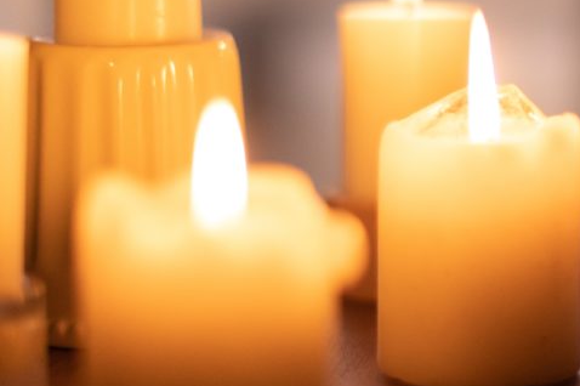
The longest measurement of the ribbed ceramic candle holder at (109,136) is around 10.5 cm.
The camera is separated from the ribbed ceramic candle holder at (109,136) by 83.6 cm.
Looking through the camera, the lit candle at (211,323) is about 67.8 cm away.
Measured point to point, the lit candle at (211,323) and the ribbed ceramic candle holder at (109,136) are 17.5 cm apart.
